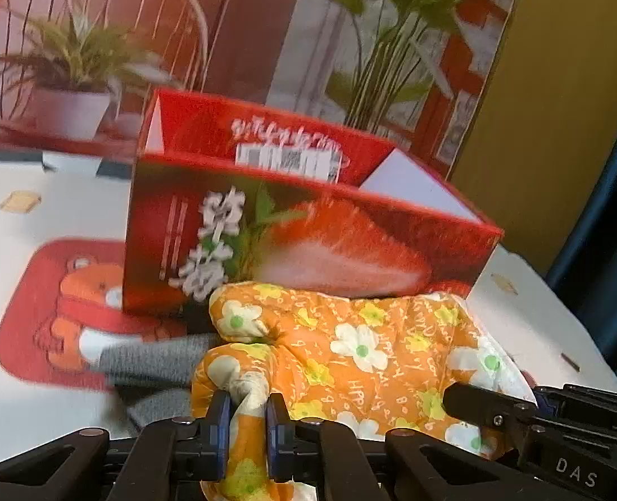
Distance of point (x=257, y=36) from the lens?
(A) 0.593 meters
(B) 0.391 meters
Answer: A
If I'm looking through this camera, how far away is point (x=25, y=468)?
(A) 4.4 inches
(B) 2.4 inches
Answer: B
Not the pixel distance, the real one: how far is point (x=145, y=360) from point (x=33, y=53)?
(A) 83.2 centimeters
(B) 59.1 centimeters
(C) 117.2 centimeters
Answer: B
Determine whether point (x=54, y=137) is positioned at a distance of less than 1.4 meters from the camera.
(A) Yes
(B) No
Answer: A
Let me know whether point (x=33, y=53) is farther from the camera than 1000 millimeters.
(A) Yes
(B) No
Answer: B
